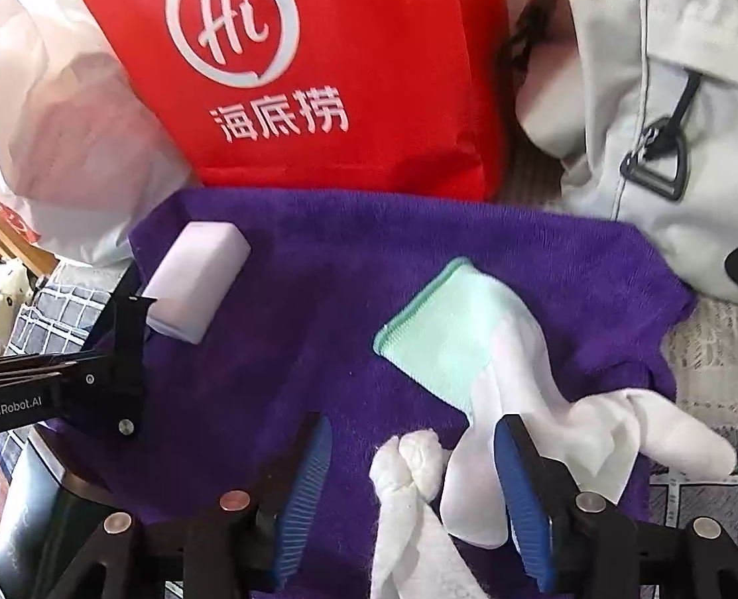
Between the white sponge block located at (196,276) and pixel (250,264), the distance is 43mm.
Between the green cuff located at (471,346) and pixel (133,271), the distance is 256mm.
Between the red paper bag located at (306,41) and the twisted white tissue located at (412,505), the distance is 211mm.
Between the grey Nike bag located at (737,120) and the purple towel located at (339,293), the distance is 227mm.
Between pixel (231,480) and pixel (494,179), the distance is 223mm.
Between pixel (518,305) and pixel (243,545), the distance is 153mm.
